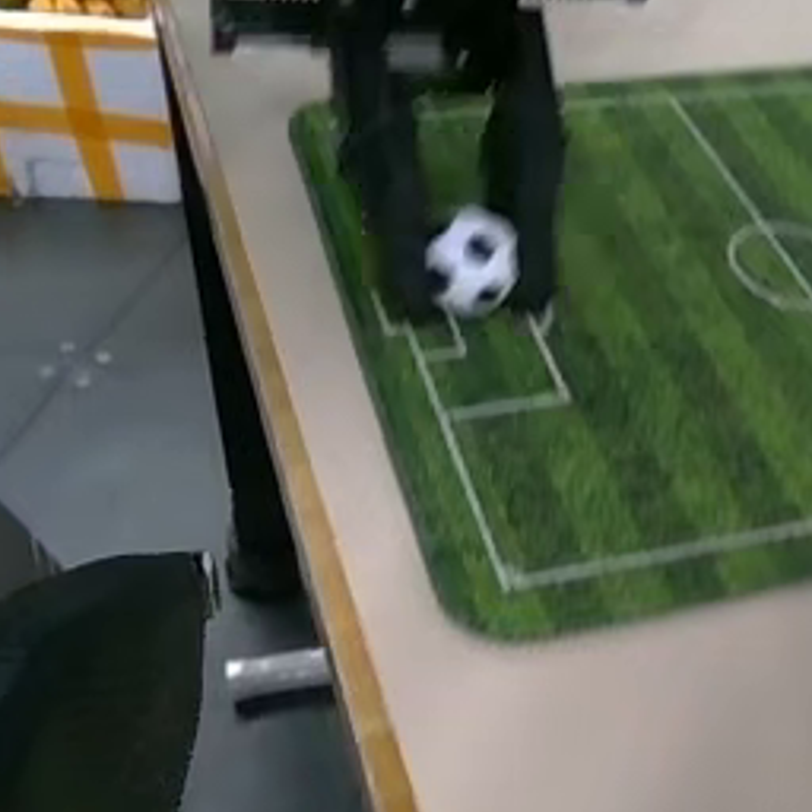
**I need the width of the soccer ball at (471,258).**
1.9 centimeters

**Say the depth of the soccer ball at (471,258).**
28.3 centimeters

